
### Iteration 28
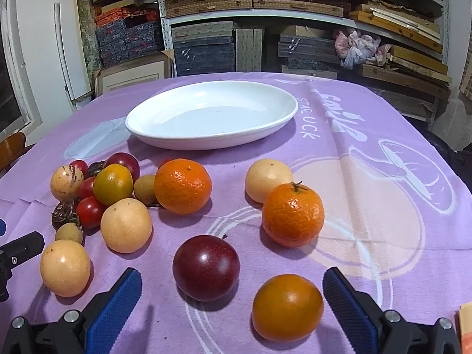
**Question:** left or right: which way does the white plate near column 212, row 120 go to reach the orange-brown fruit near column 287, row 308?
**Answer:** Right

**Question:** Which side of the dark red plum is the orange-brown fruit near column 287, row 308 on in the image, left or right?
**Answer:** Right

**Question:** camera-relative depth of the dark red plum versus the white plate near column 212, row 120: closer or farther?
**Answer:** Closer

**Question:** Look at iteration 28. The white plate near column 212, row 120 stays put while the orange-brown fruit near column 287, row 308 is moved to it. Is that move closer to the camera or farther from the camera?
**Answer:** Farther

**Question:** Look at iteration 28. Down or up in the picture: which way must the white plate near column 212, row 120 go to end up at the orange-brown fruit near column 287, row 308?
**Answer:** Down


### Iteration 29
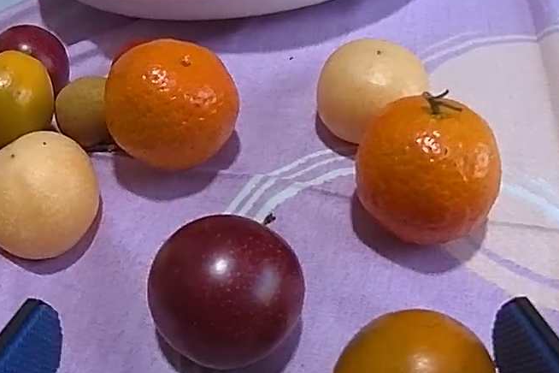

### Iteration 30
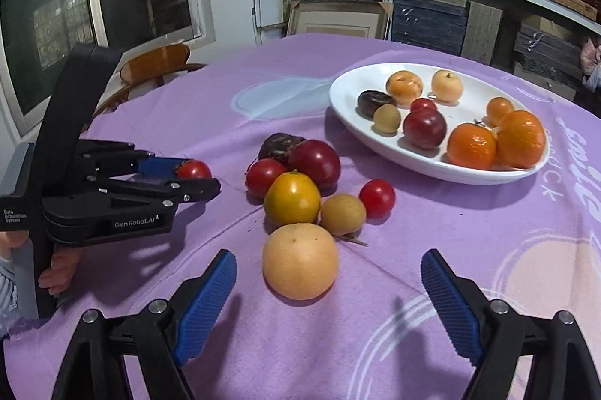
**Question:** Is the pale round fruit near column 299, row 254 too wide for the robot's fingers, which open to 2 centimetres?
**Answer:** Yes

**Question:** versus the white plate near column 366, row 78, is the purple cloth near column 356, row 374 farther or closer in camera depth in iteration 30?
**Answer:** Closer

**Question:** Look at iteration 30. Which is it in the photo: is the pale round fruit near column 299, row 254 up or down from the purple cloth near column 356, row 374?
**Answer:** Up

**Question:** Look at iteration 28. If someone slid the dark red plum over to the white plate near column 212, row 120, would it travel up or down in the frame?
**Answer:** Up

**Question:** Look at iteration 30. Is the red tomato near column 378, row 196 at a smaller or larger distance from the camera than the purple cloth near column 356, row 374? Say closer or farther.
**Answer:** Farther

